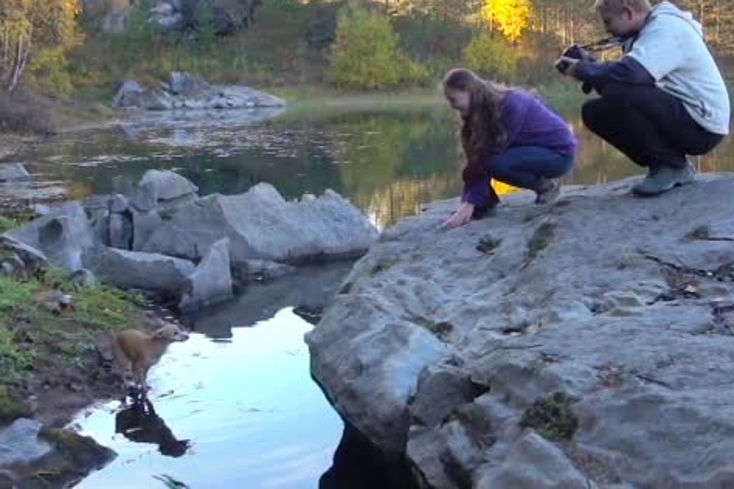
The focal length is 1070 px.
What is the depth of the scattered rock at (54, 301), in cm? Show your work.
Opposite edges: (32, 299), (71, 302)
Real size ≈ 31.1 cm
Size in pixels = √((71 − 32)² + (302 − 299)²) = 39 px
Depth = focal length × real size / size in pixels = 1070 × 31.1 / 39 = 853.3 cm
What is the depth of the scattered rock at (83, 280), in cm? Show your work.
Opposite edges: (71, 280), (99, 280)
Real size ≈ 25.0 cm
Size in pixels = 99 − 71 = 28 px
Depth = focal length × real size / size in pixels = 1070 × 25.0 / 28 = 955.4 cm
